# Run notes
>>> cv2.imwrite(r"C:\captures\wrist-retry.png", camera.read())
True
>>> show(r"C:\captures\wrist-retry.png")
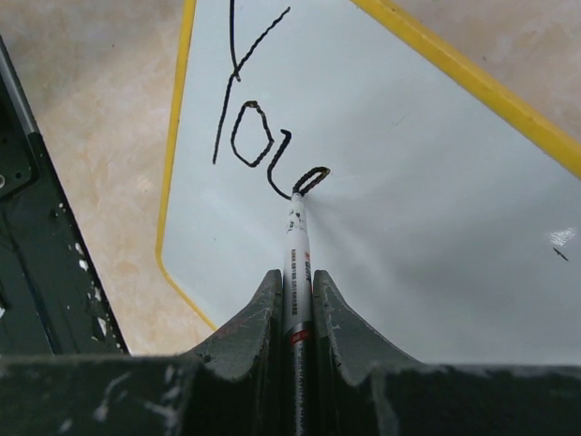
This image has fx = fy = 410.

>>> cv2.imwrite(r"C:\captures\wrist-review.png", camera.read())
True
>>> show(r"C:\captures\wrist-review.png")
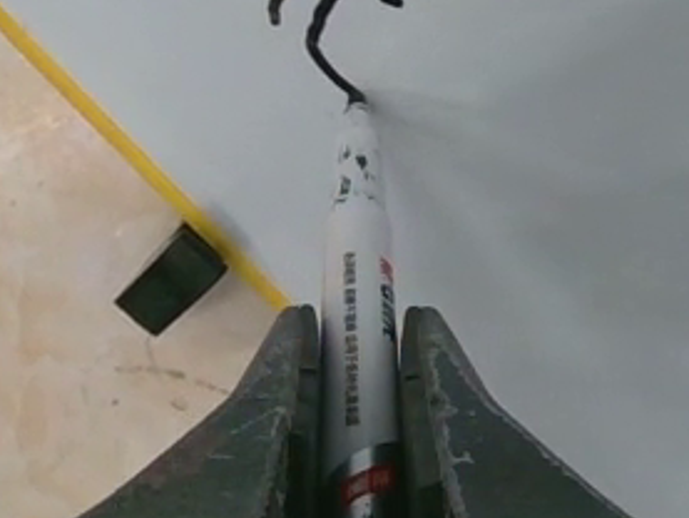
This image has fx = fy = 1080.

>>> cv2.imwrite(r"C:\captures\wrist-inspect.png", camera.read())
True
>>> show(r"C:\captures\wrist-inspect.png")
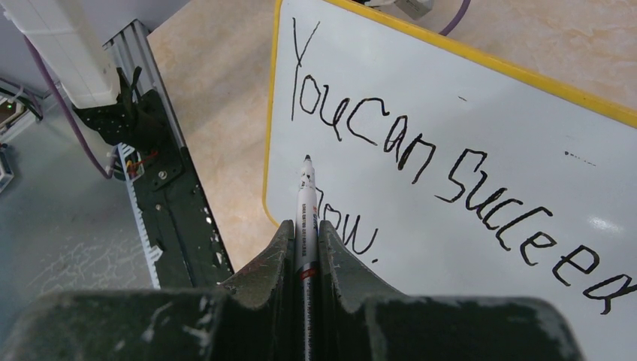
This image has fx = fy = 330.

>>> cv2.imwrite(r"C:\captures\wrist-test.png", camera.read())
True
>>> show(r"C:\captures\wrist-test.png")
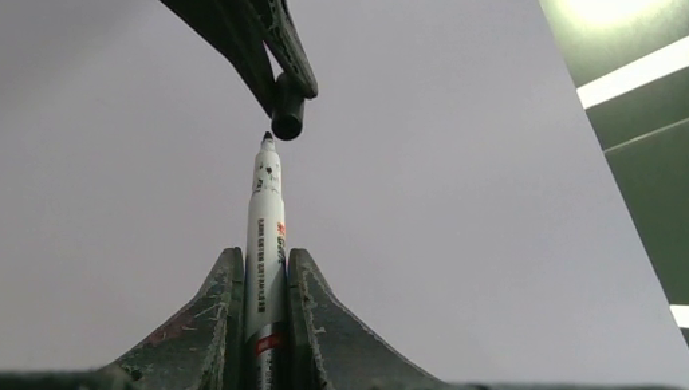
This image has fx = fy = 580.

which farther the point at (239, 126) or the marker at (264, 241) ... The point at (239, 126)
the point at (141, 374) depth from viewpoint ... 0.067 metres
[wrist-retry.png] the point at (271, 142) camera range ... 0.182 metres
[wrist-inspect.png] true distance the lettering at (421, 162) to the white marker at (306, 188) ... 0.114 metres
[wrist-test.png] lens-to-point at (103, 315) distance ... 0.657 metres
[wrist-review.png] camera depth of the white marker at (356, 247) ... 0.149 metres
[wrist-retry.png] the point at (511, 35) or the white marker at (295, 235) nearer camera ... The white marker at (295, 235)
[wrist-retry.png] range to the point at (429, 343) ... 0.183 metres
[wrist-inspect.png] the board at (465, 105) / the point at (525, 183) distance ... 0.059 metres
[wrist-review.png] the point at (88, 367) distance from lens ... 0.277 metres
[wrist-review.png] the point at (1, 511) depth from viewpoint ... 0.285 metres
